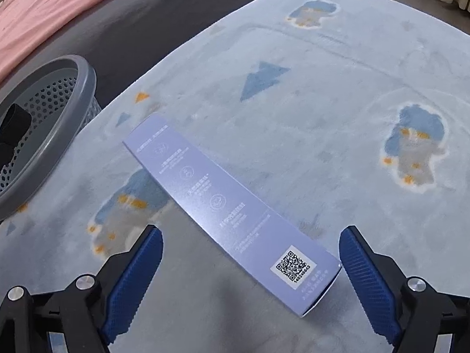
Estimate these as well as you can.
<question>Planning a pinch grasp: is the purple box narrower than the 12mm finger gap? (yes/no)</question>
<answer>no</answer>
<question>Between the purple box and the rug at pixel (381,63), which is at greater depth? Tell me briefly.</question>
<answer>Farther: the rug</answer>
